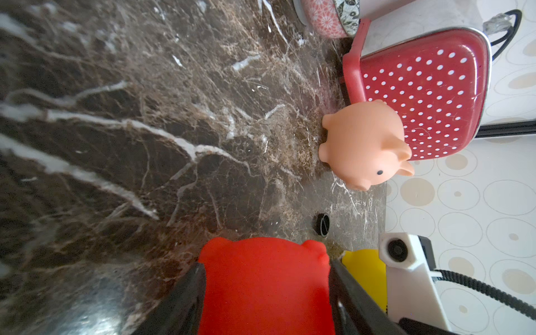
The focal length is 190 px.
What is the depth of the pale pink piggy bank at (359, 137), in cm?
25.0
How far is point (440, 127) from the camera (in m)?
0.34
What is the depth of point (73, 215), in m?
0.09
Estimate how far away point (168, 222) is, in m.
0.12
